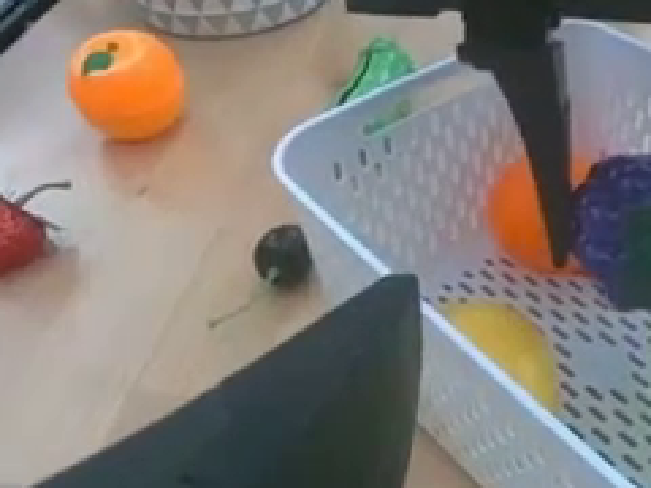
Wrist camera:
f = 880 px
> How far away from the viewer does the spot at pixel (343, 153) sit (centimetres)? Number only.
32.4
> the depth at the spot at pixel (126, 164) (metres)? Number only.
0.467
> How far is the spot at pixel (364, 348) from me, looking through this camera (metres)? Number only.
0.085
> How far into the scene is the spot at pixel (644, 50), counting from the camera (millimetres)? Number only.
318
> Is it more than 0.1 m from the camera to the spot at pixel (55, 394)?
yes
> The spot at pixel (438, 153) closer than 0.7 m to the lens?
yes
